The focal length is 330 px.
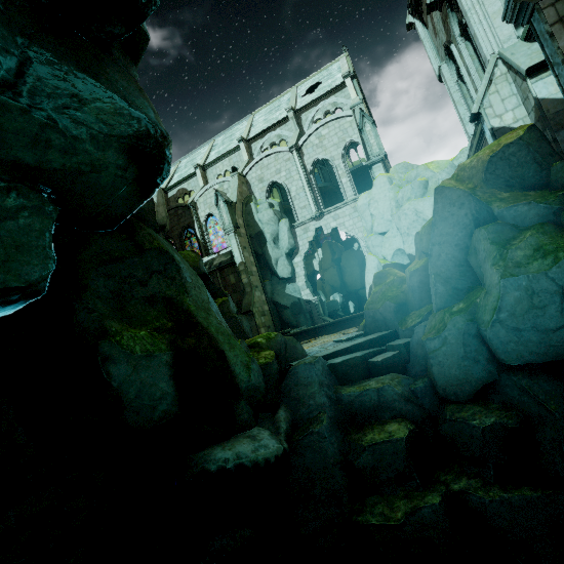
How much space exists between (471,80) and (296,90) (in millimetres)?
25602

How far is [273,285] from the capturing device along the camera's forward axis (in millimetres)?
27682

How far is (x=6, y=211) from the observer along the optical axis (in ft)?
16.8

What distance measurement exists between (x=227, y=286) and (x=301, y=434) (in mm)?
19769

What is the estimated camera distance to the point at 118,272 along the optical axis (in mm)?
7639

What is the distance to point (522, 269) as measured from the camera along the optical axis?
664 cm

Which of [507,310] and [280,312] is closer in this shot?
[507,310]

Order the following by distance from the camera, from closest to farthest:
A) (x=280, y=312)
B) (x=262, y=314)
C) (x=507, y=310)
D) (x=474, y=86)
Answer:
(x=507, y=310) → (x=474, y=86) → (x=262, y=314) → (x=280, y=312)

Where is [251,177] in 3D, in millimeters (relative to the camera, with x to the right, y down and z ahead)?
(-2823, -9636, 30194)

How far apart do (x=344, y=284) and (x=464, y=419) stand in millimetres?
33490

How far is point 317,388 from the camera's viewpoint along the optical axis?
862 centimetres

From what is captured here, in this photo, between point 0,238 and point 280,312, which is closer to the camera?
point 0,238

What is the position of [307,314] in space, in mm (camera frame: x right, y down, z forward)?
(2120, 2755, 28012)

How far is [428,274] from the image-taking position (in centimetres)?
1017

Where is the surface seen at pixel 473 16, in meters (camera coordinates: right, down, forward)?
(6.26, -8.68, 10.59)

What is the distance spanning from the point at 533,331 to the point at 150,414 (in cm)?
757

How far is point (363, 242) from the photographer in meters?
25.7

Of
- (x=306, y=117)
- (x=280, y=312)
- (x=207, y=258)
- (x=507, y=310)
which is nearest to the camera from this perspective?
(x=507, y=310)

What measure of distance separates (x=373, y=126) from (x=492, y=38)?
10757mm

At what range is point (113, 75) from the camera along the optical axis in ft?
22.2

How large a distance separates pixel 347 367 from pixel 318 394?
59.5 inches

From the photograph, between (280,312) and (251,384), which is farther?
(280,312)

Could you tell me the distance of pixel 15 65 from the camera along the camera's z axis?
200 inches
